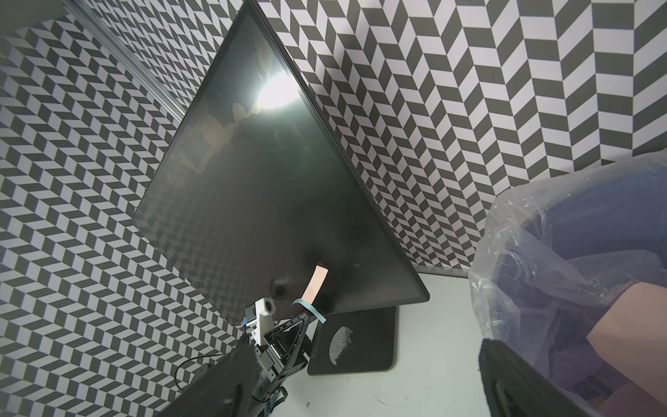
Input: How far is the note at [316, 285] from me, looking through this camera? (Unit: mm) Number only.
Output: 370
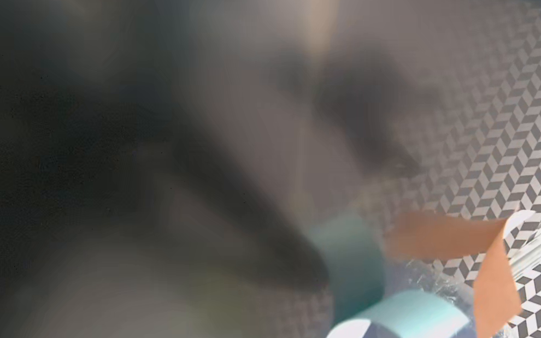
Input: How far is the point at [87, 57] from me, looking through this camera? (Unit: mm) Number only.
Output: 27
